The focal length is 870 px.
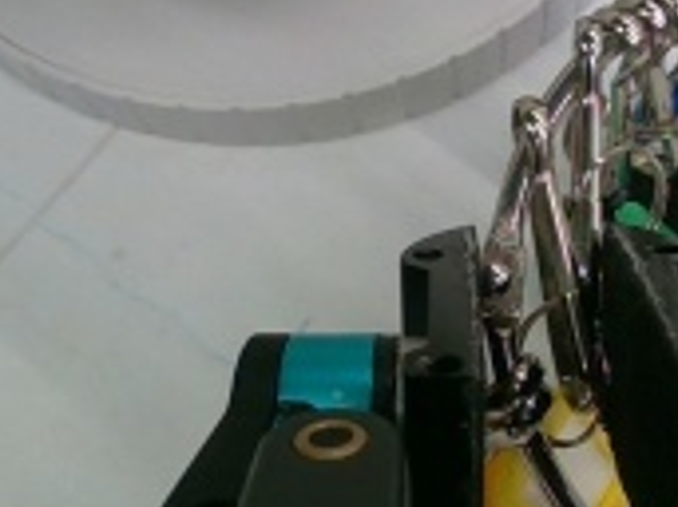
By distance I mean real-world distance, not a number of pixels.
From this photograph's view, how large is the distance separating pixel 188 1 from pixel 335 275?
0.189ft

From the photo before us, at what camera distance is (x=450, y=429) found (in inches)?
2.96

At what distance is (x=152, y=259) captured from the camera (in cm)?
16.7

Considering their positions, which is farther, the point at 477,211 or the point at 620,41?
the point at 477,211

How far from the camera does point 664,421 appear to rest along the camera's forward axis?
0.250 ft

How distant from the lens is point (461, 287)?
0.090 metres

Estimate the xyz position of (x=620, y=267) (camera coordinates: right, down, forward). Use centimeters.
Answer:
(3.2, 0.2, 9.3)

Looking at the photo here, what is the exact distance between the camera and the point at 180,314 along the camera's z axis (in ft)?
0.538

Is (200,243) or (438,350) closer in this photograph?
(438,350)

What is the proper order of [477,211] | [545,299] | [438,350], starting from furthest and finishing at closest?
[477,211] → [545,299] → [438,350]

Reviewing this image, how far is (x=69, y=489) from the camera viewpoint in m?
0.158

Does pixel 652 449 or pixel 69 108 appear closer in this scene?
pixel 652 449

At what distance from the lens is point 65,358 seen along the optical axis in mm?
165

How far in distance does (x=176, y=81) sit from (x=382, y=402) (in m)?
0.098

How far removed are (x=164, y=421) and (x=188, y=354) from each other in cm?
1.3

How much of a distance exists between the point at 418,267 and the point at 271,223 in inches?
2.94

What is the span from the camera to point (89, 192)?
0.568 feet

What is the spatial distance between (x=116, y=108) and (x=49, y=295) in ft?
0.121

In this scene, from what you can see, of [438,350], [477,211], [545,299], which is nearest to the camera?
[438,350]

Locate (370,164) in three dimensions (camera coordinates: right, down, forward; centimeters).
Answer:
(0.7, -1.7, 16.6)

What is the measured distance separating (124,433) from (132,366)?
1.2 centimetres

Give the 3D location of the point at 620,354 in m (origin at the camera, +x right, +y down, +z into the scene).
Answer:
(0.031, 0.011, 0.092)

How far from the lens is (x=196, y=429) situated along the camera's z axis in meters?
0.158
